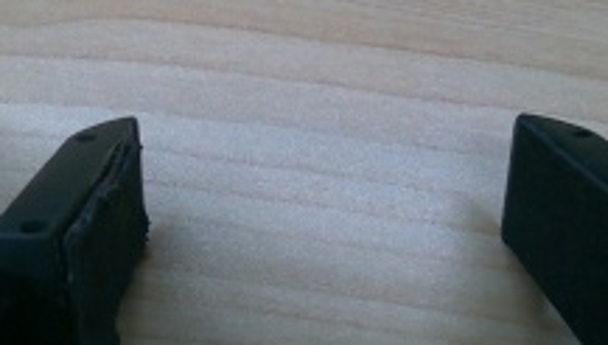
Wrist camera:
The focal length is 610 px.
<question>From the camera, how far is point (194, 309)?
1. 57 millimetres
2. 107 millimetres</question>
<answer>2.</answer>
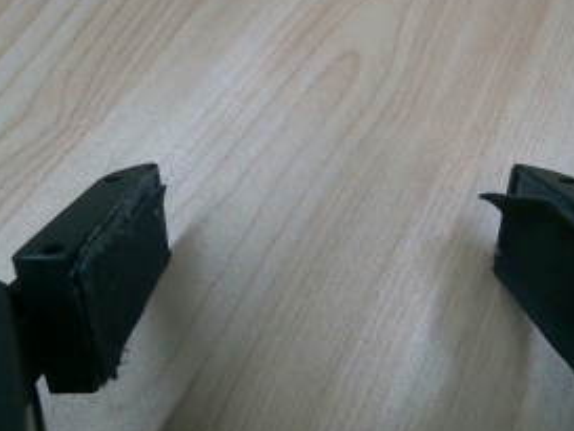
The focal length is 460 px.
<question>From the camera, how far is point (112, 95)?
1. 125 millimetres
2. 266 millimetres</question>
<answer>1.</answer>
